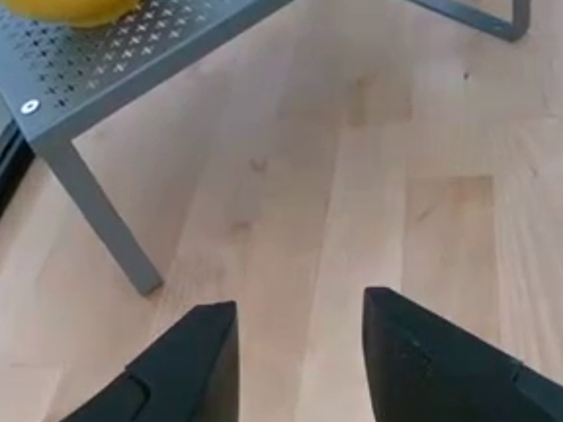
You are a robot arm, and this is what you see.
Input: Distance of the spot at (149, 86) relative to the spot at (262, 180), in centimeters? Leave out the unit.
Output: 13.3
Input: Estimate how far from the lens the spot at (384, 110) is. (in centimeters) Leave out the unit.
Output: 42.7
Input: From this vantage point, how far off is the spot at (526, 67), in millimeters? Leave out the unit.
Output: 417
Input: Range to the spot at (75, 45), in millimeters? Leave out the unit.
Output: 324
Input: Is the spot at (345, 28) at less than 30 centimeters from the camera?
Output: No.
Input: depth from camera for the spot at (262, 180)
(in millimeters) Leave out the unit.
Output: 415
